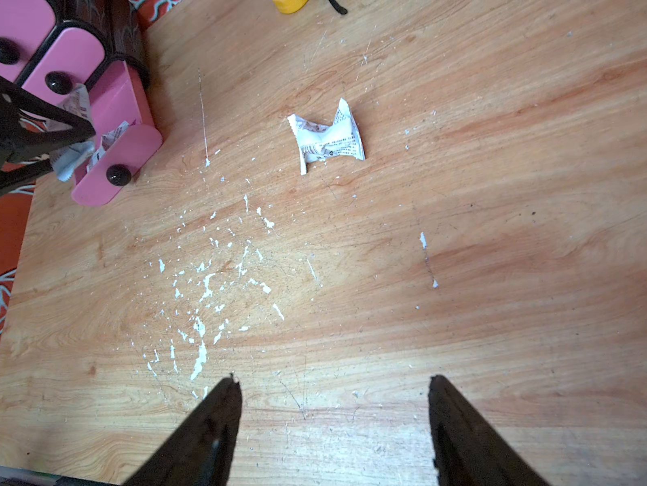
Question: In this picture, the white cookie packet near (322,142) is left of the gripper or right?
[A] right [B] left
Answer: B

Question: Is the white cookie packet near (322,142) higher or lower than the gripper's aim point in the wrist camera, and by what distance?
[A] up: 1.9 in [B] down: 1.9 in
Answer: A

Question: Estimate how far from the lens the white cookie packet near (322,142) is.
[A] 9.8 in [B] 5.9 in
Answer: A

